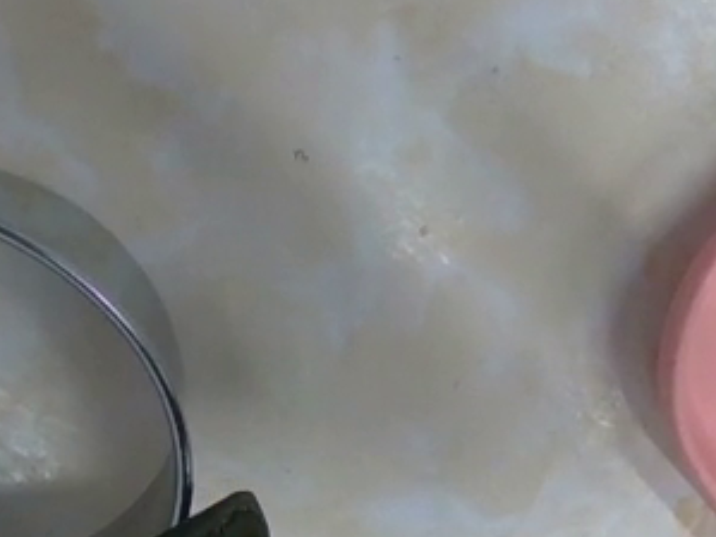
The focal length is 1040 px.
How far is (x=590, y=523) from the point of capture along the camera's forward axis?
0.624 ft

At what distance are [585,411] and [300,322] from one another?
0.054m

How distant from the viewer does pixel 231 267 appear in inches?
6.81

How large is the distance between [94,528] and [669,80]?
122 millimetres

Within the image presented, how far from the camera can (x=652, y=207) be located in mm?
179

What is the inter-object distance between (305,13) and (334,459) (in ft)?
0.239

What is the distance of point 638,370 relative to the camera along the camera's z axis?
0.185 meters

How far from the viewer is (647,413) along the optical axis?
7.36 inches

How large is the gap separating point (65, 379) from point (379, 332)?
4.9 cm

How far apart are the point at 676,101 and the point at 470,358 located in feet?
0.187

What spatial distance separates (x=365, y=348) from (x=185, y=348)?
2.9 centimetres

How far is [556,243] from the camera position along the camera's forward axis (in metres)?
0.178

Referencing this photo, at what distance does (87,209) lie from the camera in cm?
16.9

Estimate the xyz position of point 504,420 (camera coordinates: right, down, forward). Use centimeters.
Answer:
(2.6, 2.7, 18.4)

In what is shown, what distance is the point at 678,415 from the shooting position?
180 mm

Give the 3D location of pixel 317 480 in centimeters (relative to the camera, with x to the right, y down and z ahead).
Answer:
(-0.7, 3.7, 18.2)

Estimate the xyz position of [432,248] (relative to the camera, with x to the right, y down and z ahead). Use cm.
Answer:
(1.3, -0.3, 17.6)

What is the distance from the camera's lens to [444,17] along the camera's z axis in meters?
0.168
